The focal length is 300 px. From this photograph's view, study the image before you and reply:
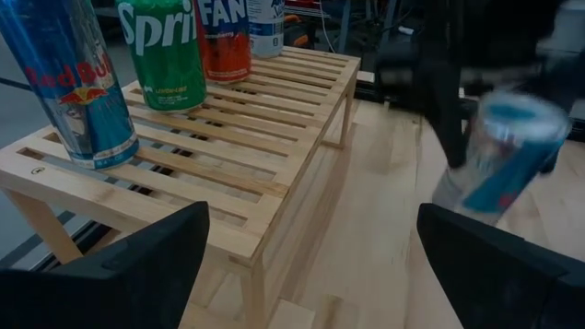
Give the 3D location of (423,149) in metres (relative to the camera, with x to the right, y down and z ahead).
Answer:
(0.254, -0.029, 0.579)

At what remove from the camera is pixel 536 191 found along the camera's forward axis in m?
0.496

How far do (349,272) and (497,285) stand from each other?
31.1 centimetres

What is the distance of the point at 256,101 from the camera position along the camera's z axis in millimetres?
346

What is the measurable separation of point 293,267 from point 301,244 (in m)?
0.037

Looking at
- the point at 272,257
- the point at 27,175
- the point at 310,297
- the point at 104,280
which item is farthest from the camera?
the point at 272,257

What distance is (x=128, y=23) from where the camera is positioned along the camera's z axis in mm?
253

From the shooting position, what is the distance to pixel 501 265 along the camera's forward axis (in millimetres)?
71

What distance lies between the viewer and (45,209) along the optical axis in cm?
29.2

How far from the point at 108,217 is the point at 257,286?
0.398ft

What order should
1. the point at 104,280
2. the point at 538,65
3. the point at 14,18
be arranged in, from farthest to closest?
the point at 538,65 → the point at 14,18 → the point at 104,280

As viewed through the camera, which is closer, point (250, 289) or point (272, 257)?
point (250, 289)

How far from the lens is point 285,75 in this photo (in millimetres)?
407

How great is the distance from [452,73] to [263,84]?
23.8 centimetres

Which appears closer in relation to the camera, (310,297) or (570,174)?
(310,297)

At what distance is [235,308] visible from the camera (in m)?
0.326

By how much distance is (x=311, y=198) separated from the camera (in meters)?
0.462

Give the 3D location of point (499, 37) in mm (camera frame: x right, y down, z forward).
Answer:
(149, -92, 213)

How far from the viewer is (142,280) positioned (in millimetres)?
65

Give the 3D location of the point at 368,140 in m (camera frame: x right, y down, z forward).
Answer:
(0.152, -0.048, 0.595)

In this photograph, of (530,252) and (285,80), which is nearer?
(530,252)

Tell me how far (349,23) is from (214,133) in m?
3.579
